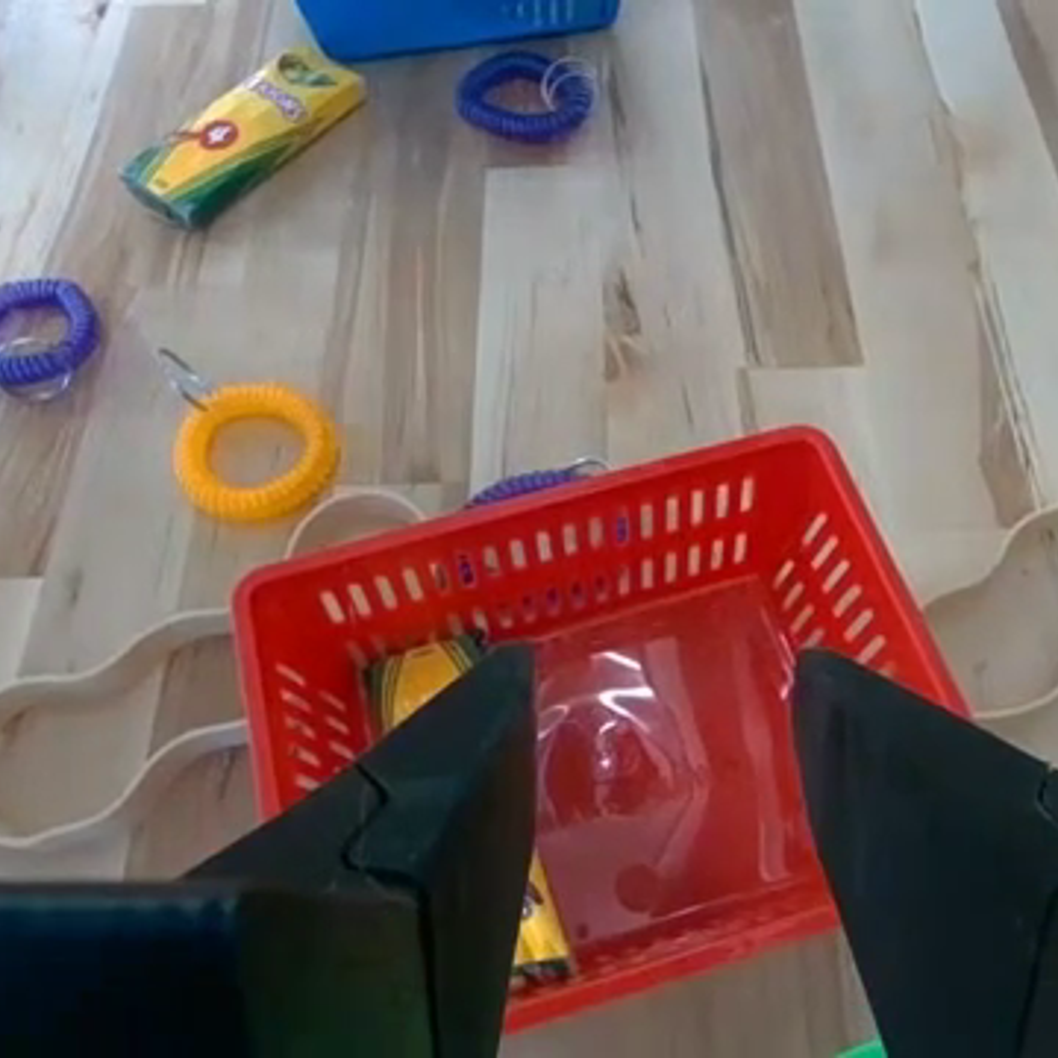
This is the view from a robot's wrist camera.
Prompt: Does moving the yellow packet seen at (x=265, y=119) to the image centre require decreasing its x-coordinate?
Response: no

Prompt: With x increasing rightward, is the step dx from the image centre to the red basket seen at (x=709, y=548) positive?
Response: yes

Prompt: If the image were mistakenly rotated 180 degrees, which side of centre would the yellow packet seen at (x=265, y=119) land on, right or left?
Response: right

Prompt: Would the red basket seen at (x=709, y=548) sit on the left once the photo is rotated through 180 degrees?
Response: yes

